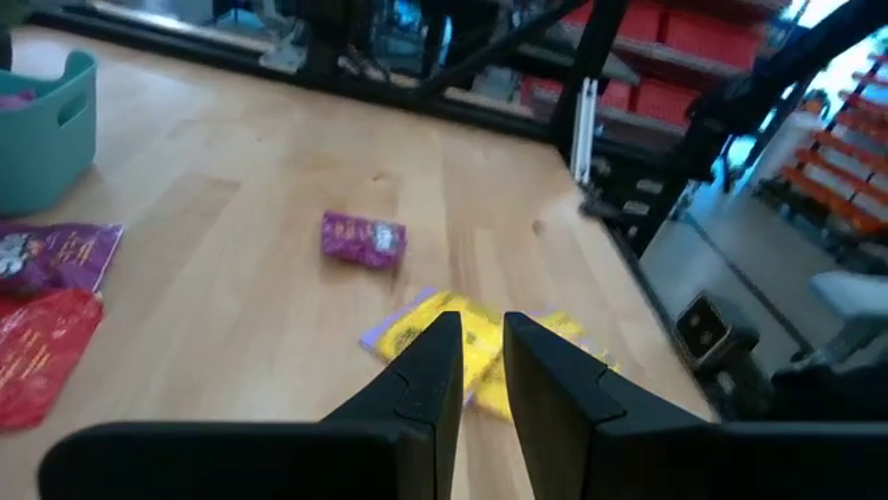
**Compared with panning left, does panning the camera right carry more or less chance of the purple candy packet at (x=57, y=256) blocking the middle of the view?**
Less.

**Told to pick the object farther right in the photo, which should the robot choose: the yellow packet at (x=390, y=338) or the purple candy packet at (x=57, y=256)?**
The yellow packet.

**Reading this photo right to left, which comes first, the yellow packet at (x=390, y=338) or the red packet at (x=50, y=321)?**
The yellow packet.

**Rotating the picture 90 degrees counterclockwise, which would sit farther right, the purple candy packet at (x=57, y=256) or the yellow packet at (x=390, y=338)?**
The yellow packet.

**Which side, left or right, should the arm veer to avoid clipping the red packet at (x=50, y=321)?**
Right.

